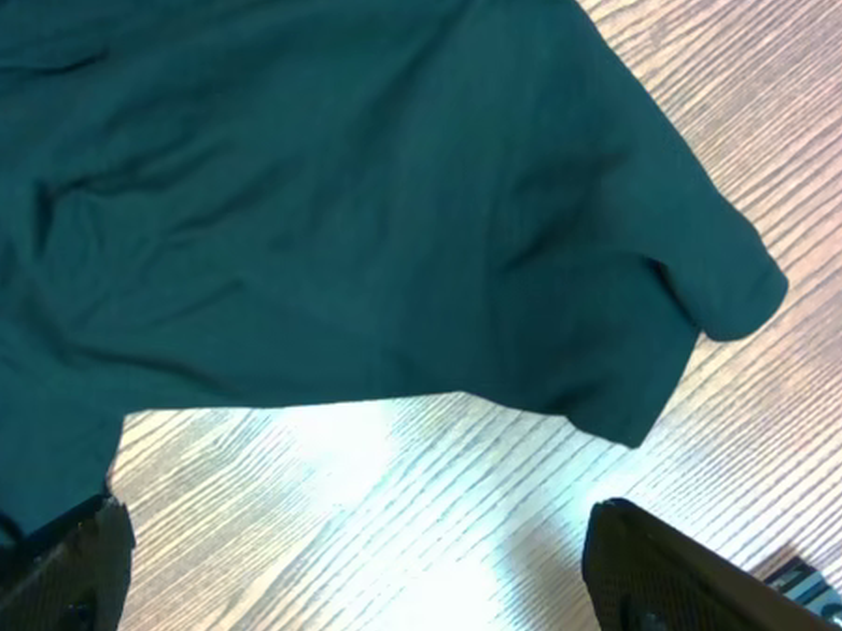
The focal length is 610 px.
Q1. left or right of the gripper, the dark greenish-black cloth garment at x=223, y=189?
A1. Left.

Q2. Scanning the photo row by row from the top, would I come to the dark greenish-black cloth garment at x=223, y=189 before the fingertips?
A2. Yes.

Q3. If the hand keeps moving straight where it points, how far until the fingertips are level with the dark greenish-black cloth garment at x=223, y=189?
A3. 0.324 metres.

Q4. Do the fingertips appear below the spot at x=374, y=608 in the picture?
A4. No.

